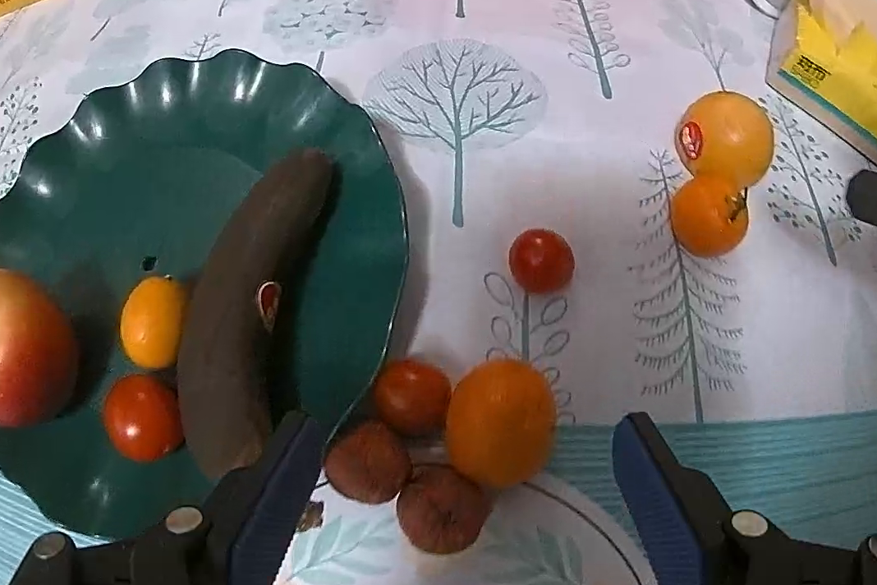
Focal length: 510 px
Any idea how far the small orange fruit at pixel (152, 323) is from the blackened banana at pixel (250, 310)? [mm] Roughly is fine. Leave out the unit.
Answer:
42
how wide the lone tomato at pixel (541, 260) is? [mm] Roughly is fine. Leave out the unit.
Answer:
28
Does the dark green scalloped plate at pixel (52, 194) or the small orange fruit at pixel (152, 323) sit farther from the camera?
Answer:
dark green scalloped plate
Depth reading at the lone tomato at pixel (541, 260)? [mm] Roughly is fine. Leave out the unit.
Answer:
204
